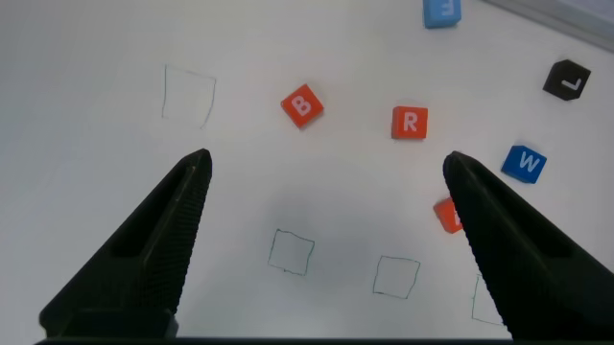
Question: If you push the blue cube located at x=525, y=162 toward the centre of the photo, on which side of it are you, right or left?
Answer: Right

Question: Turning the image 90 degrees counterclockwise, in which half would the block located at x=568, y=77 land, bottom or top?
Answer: Top

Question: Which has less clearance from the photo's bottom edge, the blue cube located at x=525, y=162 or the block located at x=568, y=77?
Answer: The blue cube

